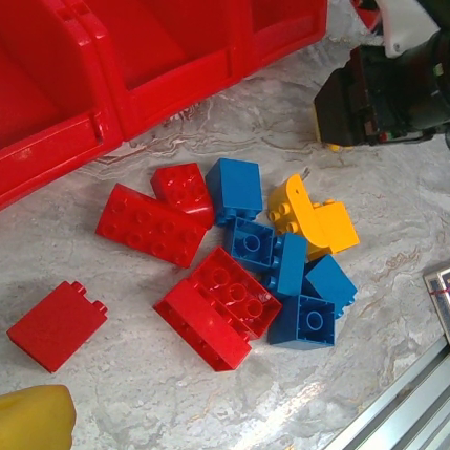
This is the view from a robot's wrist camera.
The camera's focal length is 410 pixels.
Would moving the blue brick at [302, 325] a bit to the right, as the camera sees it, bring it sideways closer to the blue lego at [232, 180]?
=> No.
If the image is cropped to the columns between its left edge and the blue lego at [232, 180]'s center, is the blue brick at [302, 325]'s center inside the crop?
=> No.
